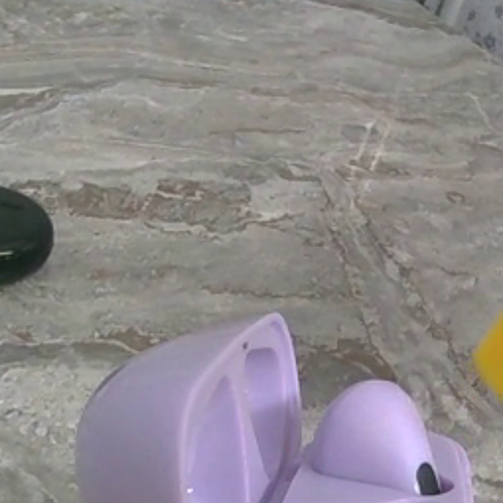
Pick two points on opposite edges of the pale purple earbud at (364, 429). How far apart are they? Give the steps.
Actual size ≈ 1.2 cm
Opposite edges: (322, 421), (428, 443)
Size in the image = √((428 - 322)² + (443 - 421)²) = 108 px
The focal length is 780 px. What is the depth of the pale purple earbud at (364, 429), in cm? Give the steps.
Distance = focal length · actual size / size in the image = 780 · 1.2 / 108 = 8.7 cm
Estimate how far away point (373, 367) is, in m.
0.347
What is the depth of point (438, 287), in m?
0.408
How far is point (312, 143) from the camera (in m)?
0.476
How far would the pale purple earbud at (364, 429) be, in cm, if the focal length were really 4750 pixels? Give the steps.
Distance = focal length · actual size / size in the image = 4750 · 1.2 / 108 = 52.8 cm
